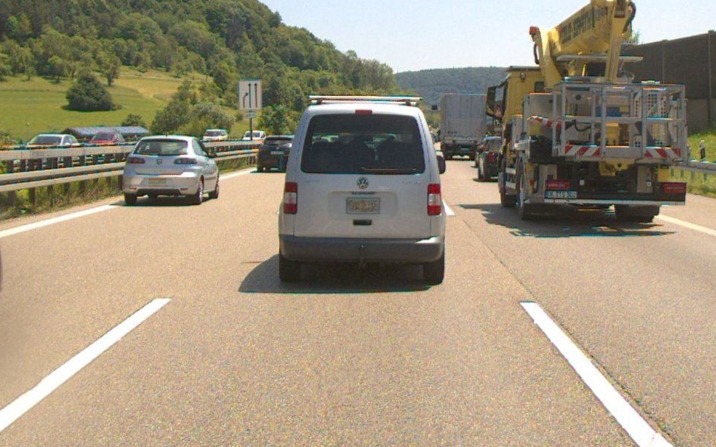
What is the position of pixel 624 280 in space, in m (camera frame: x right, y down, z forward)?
(2.81, 0.57, 12.54)

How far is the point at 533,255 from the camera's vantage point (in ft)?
50.1

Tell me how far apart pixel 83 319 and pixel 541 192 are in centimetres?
1202

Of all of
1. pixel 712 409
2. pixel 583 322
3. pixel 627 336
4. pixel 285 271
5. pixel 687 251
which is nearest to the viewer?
pixel 712 409

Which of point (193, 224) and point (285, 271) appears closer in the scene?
point (285, 271)

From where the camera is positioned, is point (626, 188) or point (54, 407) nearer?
point (54, 407)

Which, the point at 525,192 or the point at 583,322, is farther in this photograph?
the point at 525,192

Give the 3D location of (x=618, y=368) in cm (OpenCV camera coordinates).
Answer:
(170, 90, 778)

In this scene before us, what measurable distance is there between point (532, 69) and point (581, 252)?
11240 millimetres

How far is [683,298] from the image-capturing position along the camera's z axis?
1119 cm

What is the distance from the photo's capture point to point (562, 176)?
2071 cm

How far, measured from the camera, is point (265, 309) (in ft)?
34.6

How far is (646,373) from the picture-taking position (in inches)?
303

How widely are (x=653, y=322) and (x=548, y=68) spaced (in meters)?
15.0

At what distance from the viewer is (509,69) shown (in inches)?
1049

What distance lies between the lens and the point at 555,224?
2028cm

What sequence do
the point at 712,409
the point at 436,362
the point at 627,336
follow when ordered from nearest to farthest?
the point at 712,409, the point at 436,362, the point at 627,336

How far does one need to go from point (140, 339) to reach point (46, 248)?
7377 mm

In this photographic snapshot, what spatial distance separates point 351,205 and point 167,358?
12.1 ft

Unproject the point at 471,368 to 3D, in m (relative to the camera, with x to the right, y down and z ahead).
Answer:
(0.75, 0.91, 7.92)

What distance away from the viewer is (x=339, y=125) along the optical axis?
13.7 m

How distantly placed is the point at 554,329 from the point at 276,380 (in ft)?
10.1

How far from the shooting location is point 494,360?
815 centimetres
